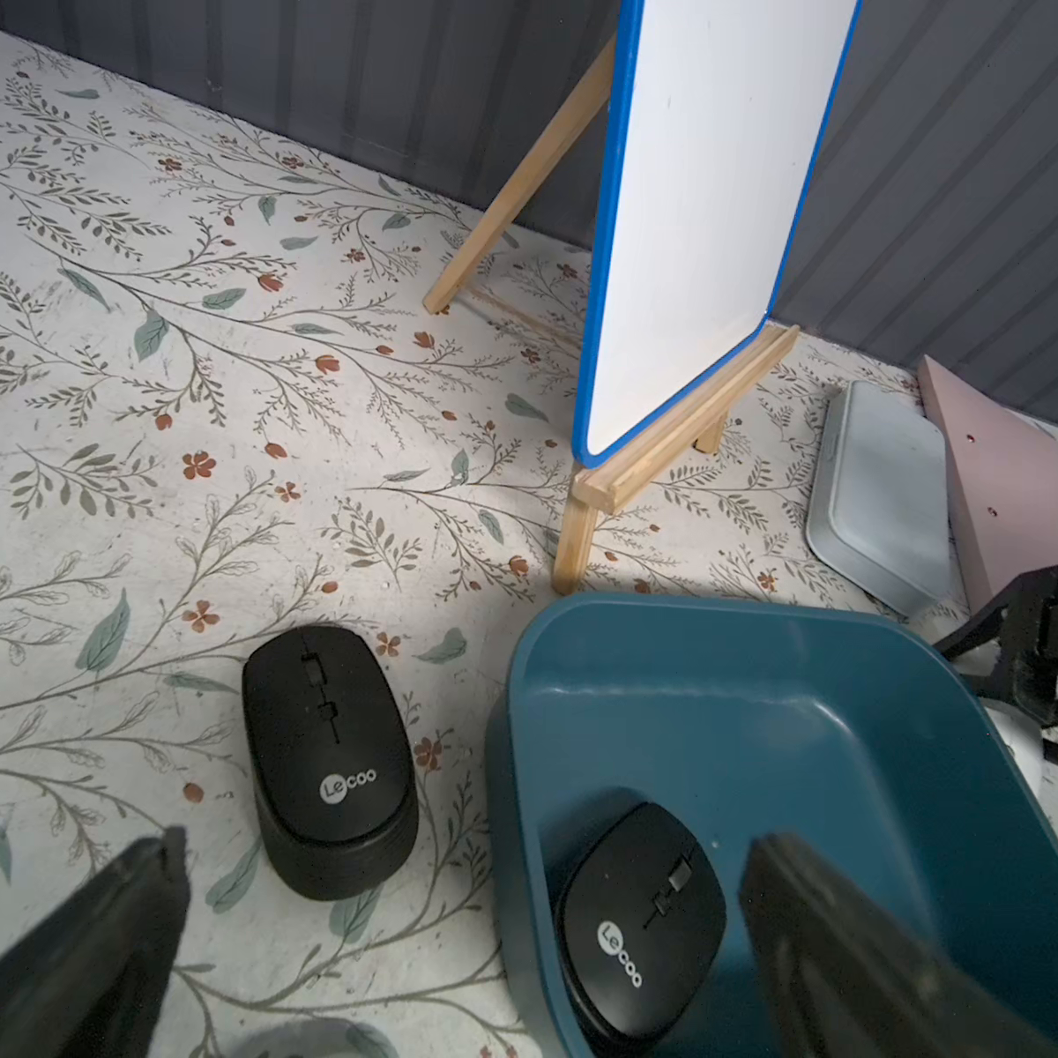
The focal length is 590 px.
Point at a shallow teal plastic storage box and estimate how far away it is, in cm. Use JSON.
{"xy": [766, 718], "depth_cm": 31.5}
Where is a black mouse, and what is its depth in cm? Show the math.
Pixel: (325, 725)
Endpoints: (253, 772), (409, 750)
Size in the image = sqrt((409 - 253)**2 + (772 - 750)**2) = 158 px
Actual size ~ 5.7 cm
Distance from the camera = focal length * actual size / size in the image = 590 * 5.7 / 158 = 21.3 cm
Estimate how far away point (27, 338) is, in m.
0.310
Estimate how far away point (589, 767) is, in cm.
27.3
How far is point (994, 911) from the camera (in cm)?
25.4
